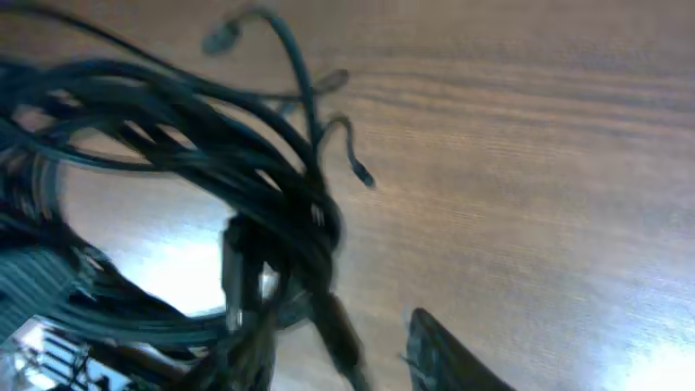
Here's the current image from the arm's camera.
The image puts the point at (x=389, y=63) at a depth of 282 mm.
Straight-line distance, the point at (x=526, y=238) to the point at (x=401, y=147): 114 mm.
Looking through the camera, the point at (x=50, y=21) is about 449 mm away.
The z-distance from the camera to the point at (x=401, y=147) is 283 mm.
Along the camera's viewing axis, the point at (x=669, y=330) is 224 mm out.
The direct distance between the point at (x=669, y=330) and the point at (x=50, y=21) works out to 699 mm.
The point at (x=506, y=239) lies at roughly 257 mm from the camera.
